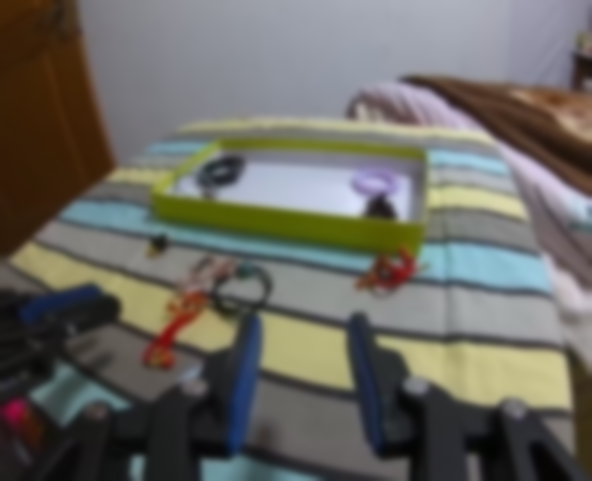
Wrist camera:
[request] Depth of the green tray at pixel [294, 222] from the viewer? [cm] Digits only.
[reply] 28.7
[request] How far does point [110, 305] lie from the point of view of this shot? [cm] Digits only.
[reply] 17.3
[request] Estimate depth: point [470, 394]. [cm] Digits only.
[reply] 16.5
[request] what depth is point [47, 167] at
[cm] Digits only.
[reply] 102.0
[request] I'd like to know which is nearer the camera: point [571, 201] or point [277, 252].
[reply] point [277, 252]
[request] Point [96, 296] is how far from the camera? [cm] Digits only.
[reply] 16.9
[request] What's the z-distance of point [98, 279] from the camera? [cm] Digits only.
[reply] 28.1
